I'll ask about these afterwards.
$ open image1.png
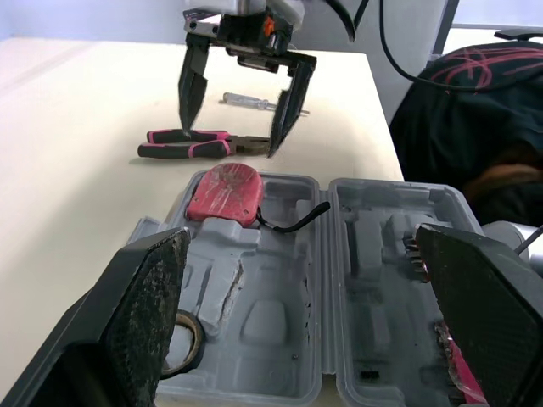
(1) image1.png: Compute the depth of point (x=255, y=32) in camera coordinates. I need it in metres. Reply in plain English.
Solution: Estimated at 0.228 m.
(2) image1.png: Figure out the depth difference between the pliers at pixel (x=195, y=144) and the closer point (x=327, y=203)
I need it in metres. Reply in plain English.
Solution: 0.090 m behind.
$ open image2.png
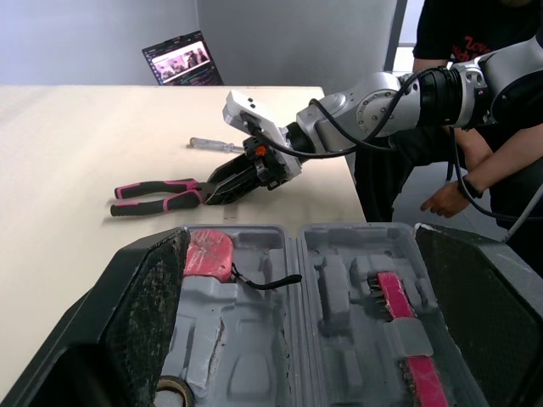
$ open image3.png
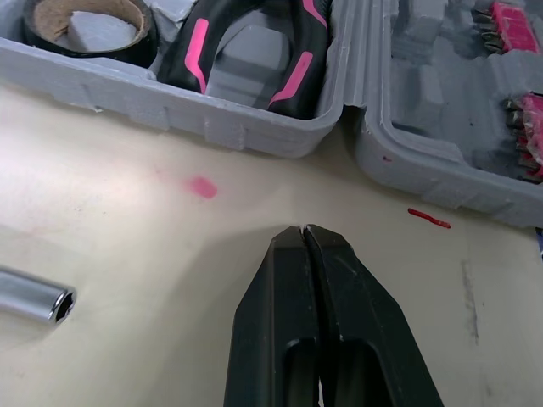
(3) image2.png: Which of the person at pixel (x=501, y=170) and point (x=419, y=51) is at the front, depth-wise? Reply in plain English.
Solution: I'd say the person at pixel (x=501, y=170).
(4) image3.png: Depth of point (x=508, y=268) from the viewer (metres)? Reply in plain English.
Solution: Approximately 0.109 m.
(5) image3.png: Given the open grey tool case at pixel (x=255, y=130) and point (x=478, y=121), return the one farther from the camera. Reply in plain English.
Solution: Point (x=478, y=121), by depth.
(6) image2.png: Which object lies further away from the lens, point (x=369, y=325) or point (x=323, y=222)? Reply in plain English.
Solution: Probably point (x=323, y=222).
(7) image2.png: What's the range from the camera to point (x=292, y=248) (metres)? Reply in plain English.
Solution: I'd say 0.306 m.
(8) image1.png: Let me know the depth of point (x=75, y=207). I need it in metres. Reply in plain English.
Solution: The depth is 0.297 m.
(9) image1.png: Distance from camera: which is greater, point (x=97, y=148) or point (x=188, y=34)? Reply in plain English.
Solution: That would be point (x=97, y=148).
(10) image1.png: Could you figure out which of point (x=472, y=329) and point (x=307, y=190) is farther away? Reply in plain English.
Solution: It would be point (x=307, y=190).
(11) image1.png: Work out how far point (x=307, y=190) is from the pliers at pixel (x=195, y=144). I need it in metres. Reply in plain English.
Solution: Close to 0.140 m.
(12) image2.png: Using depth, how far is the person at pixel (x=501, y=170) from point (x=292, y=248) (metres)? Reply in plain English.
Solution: It comes to 0.700 m.
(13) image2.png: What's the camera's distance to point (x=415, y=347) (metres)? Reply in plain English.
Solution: 0.230 m or so.
